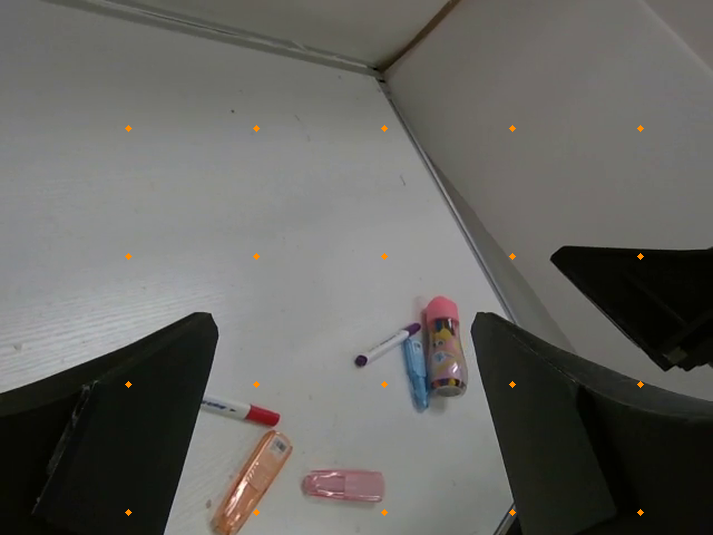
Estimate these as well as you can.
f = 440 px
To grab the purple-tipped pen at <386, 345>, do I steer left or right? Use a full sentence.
The purple-tipped pen at <386, 345> lies to the gripper's right.

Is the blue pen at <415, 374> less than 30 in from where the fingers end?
yep

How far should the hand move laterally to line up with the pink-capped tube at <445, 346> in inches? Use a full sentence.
In the left-right direction, the pink-capped tube at <445, 346> is displaced from the claw by 4.4 in to the right.

